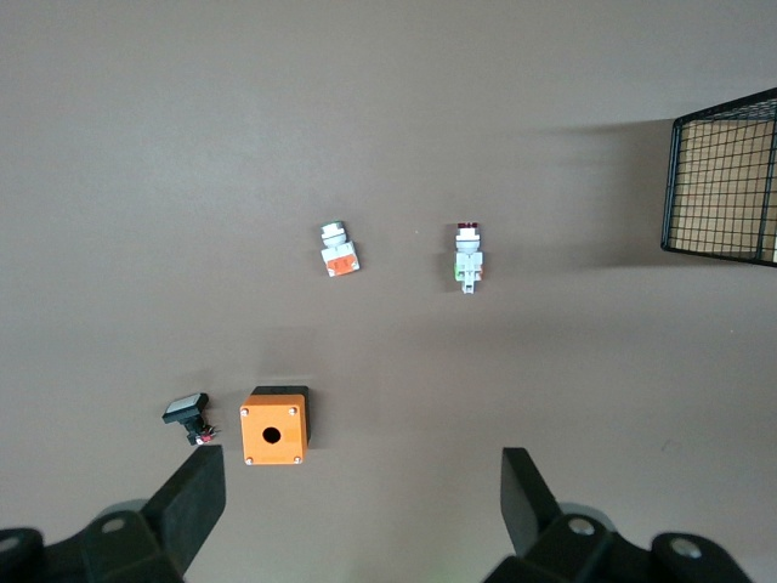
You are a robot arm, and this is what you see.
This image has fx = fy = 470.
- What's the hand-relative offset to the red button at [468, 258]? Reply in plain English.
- 0.099 meters to the right, 0.073 meters up and 0.402 meters forward from the fingertips.
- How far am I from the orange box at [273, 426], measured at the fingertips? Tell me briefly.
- Around 0.435 meters, I'd say.
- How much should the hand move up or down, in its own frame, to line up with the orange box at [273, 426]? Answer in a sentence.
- The TCP, moving up or down in gripper coordinates to center on the orange box at [273, 426], needs to go 0.130 meters down.
